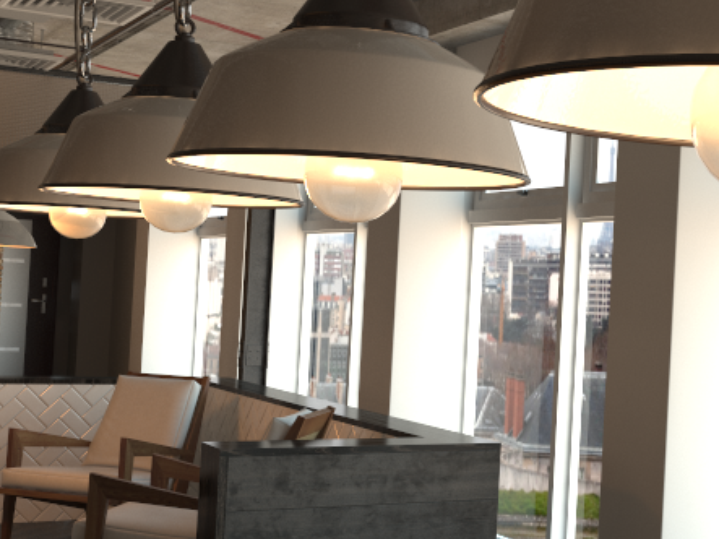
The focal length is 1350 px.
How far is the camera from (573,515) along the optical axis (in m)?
6.81

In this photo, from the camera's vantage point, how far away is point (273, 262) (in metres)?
10.5

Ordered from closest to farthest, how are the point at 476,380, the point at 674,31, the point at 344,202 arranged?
the point at 674,31 < the point at 344,202 < the point at 476,380

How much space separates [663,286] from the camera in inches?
207

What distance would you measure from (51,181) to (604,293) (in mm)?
4998

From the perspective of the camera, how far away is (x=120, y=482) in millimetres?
5764

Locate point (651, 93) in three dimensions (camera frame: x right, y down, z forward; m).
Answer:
(0.21, -0.13, 0.95)

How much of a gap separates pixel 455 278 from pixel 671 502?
2.95 metres

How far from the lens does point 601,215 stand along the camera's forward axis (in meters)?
6.64

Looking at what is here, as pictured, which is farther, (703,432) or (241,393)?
(241,393)

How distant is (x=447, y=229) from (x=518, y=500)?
164 centimetres

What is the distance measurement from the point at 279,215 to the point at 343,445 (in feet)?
17.3

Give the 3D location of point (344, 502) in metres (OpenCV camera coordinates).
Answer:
(-0.04, 0.90, 5.33)

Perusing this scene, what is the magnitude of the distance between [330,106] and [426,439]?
4493mm

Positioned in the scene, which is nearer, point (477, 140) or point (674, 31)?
point (674, 31)

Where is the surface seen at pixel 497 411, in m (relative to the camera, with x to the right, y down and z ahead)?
(0.79, 0.80, 7.62)

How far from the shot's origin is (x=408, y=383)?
7826 mm

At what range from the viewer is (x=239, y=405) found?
8022mm

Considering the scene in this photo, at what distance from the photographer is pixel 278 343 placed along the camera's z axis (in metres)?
10.5

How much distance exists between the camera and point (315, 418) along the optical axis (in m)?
5.91

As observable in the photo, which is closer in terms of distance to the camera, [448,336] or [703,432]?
[703,432]

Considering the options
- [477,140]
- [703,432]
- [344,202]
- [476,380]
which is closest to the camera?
[477,140]

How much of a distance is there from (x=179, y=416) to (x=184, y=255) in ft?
18.2
